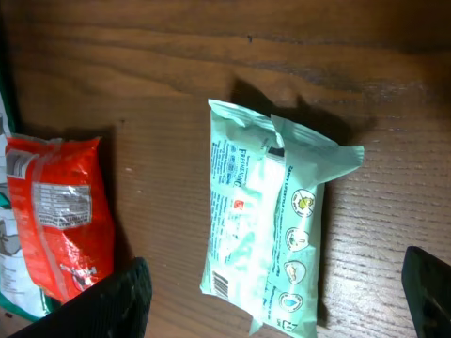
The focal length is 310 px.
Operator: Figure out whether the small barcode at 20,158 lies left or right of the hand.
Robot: Left for the small barcode at 20,158.
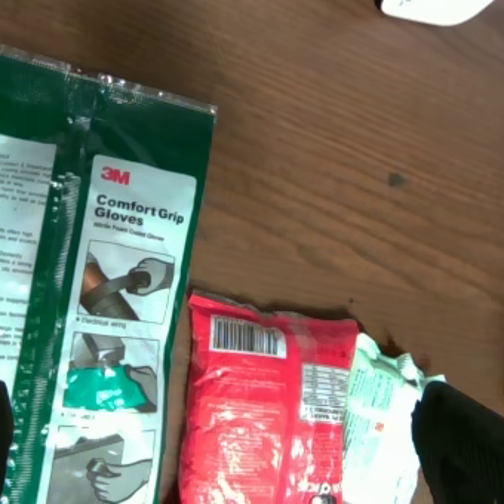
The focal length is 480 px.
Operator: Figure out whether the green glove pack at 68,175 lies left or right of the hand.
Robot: Left for the green glove pack at 68,175.
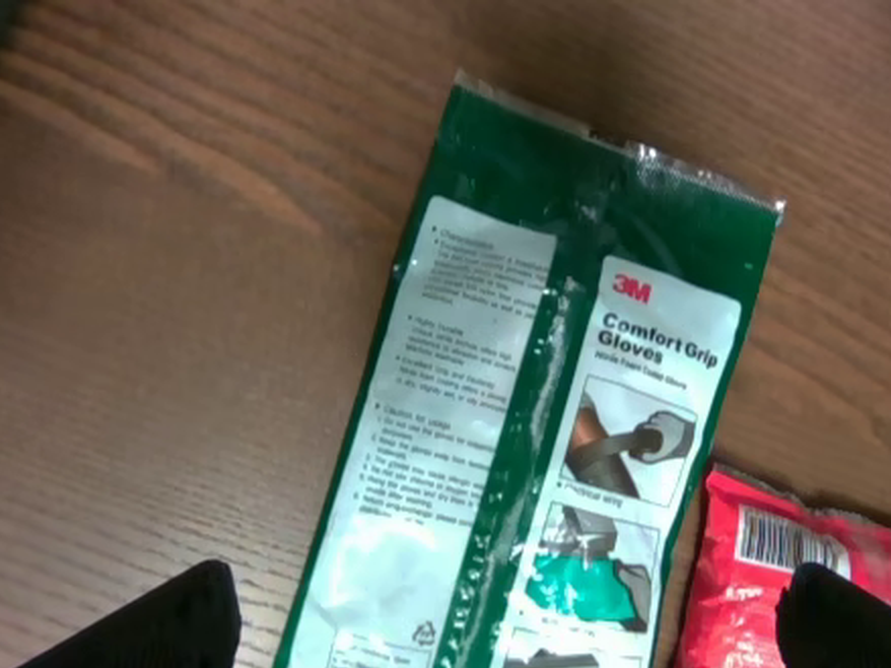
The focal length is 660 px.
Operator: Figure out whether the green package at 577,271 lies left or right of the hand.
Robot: Right for the green package at 577,271.
